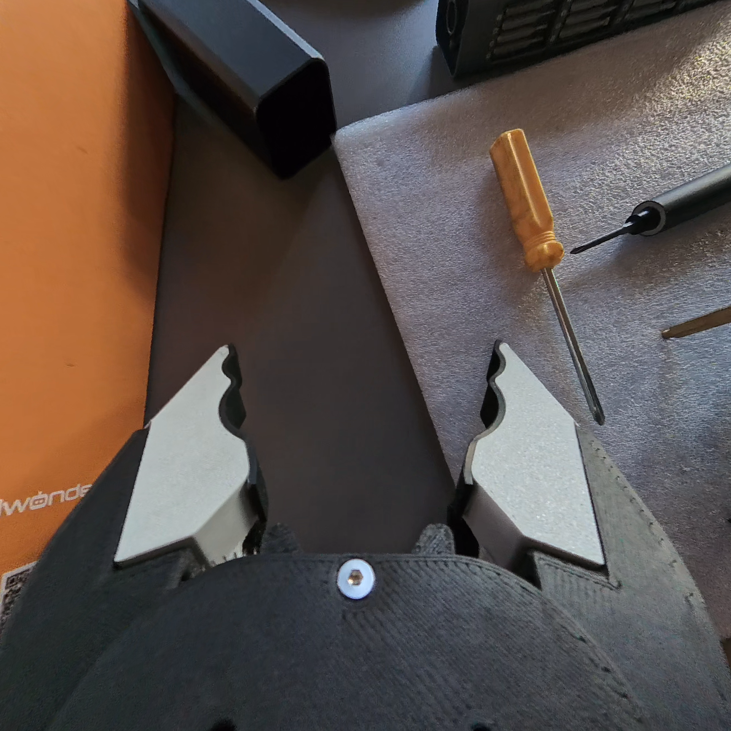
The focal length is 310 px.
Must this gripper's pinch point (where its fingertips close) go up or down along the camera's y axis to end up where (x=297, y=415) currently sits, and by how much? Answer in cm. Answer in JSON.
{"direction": "down", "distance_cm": 3.8}

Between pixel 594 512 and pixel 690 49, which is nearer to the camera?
pixel 594 512

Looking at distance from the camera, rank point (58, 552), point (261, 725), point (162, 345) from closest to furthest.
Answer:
point (261, 725), point (58, 552), point (162, 345)

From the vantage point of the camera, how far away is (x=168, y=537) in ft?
0.197

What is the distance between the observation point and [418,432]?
0.144 metres

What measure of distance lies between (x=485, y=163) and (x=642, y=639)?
0.193m

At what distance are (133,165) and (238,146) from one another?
0.192 ft

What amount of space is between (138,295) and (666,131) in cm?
28.4

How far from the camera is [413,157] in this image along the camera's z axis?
16.9 centimetres

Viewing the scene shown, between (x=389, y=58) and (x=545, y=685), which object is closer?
(x=545, y=685)

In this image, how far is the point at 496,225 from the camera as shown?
0.158 meters

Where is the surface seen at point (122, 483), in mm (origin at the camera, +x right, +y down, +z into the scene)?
(-55, 27, 70)

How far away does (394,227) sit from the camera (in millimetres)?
161

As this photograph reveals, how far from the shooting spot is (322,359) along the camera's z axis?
153 millimetres

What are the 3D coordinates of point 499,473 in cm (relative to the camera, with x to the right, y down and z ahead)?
(3.1, 2.5, 7.2)

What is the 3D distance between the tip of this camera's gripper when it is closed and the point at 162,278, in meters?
0.115

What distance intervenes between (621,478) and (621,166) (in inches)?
6.85

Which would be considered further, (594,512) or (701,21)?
(701,21)

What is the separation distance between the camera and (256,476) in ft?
0.239

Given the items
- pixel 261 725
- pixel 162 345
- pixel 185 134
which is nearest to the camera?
pixel 261 725

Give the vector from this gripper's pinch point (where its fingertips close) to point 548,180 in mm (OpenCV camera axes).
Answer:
(97, -83, 8)

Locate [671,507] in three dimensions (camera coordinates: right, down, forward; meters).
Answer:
(0.129, 0.060, 0.130)

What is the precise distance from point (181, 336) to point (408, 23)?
0.233 meters

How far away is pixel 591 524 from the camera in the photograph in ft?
0.200

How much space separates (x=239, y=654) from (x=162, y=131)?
23.7cm

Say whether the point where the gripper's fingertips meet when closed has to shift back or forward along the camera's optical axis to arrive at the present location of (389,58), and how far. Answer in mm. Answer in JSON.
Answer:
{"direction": "forward", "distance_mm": 32}

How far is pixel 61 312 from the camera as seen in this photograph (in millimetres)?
110
